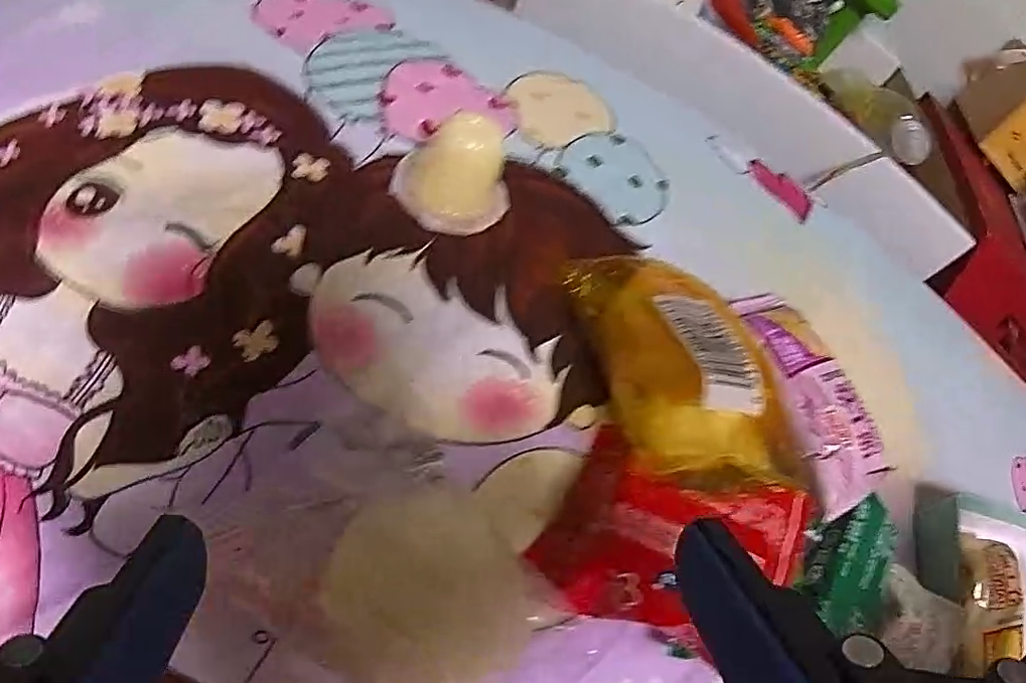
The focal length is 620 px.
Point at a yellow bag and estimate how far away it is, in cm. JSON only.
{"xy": [681, 355], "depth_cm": 17.8}
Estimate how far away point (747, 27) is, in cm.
43.9
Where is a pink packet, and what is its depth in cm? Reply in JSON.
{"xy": [831, 406], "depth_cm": 21.2}
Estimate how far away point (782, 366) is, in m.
0.223
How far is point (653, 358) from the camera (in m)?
0.187
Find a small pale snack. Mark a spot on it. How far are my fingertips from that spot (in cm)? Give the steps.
Where the fingertips would meet: at (435, 515), depth ≈ 13.1 cm
Small pale snack: at (455, 170), depth ≈ 22.8 cm
Ahead = object depth - fingertip depth = 22.8 - 13.1 = 9.7 cm
Right of the fingertips ≈ 0.7 cm
Down from the fingertips ≈ -10.4 cm
Straight-line distance = √(ahead² + right² + down²) = √(9.7² + 0.7² + (-10.4)²) = 14.2 cm
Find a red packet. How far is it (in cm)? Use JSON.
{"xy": [651, 537], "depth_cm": 16.6}
